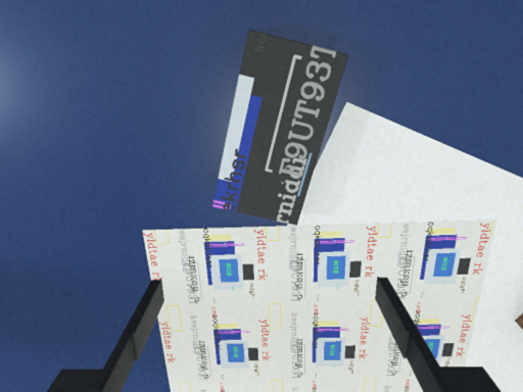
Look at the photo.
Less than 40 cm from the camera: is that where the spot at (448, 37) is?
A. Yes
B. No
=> A. Yes
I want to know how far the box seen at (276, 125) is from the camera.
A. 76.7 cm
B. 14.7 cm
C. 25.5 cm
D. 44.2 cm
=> C. 25.5 cm
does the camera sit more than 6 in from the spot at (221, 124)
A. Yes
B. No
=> A. Yes
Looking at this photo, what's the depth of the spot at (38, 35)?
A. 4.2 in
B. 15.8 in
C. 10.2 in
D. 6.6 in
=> C. 10.2 in
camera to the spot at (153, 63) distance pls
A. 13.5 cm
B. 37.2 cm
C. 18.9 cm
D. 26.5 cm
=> D. 26.5 cm
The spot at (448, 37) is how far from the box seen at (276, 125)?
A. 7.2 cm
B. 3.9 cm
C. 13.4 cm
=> C. 13.4 cm
